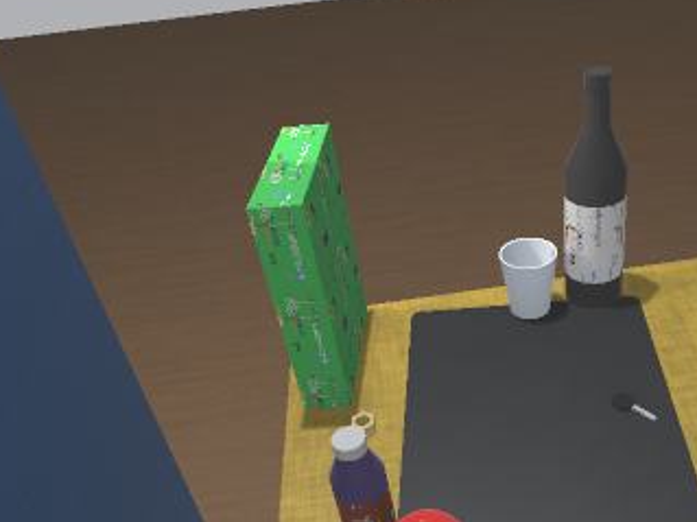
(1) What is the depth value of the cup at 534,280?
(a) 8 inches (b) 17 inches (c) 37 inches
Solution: (c) 37 inches
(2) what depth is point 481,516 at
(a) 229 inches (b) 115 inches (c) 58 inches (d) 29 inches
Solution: (d) 29 inches
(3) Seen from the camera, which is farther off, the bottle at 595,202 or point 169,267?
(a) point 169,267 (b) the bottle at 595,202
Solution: (a) point 169,267
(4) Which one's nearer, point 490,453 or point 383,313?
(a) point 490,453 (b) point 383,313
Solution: (a) point 490,453
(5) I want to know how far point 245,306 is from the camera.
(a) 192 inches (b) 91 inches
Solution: (b) 91 inches
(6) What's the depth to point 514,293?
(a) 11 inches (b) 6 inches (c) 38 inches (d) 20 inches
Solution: (c) 38 inches
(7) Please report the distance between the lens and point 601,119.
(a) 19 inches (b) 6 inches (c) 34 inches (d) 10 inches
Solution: (c) 34 inches
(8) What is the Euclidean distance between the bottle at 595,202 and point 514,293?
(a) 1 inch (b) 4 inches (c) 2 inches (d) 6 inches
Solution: (d) 6 inches
